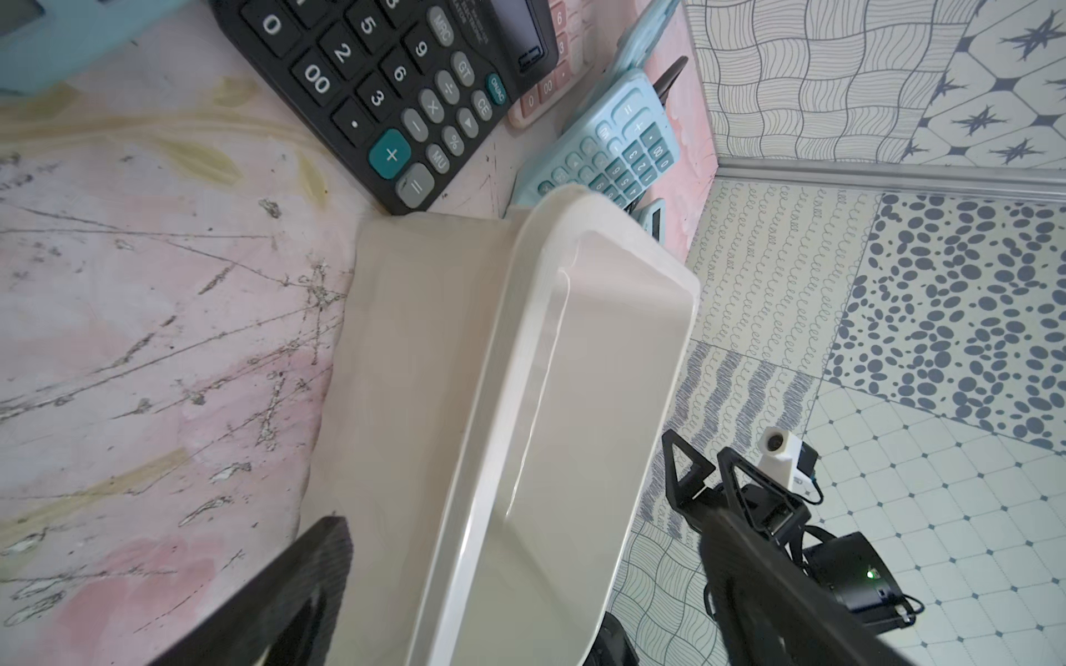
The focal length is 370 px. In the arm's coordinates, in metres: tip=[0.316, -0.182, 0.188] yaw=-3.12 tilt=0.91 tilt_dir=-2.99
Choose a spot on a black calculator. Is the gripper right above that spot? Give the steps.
Black calculator: pixel (401, 77)
Where the gripper would land: (268, 352)
Gap right in the picture ≈ 0.077 m
Gap up in the picture ≈ 0.123 m
Picture right, in the arm's axes = (cos(yaw), sin(yaw)) = (cos(-3.12), sin(-3.12)) = (-1.000, -0.022)
Picture up, in the arm's axes = (-sin(yaw), cos(yaw)) = (0.022, -1.000)
Move = gap right × picture right + gap up × picture up = 0.077 × (-1.000, -0.022) + 0.123 × (0.022, -1.000) = (-0.074, -0.125) m
New position = tip + move = (0.316, -0.182) + (-0.074, -0.125) = (0.242, -0.307) m
Distance to move = √((-0.074)² + (-0.125)²) = 0.145 m
Lined up (within 0.02 m)? 0.145 ≥ 0.02, so no
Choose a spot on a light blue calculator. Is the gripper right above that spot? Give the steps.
Light blue calculator: pixel (616, 149)
Where the gripper would land: (268, 352)
Gap right in the picture ≈ 0.236 m
Gap up in the picture ≈ 0.097 m
Picture right, in the arm's axes = (cos(yaw), sin(yaw)) = (cos(-3.12), sin(-3.12)) = (-1.000, -0.022)
Picture up, in the arm's axes = (-sin(yaw), cos(yaw)) = (0.022, -1.000)
Move = gap right × picture right + gap up × picture up = 0.236 × (-1.000, -0.022) + 0.097 × (0.022, -1.000) = (-0.234, -0.102) m
New position = tip + move = (0.316, -0.182) + (-0.234, -0.102) = (0.082, -0.284) m
Distance to move = √((-0.234)² + (-0.102)²) = 0.255 m
Lined up (within 0.02 m)? 0.255 ≥ 0.02, so no
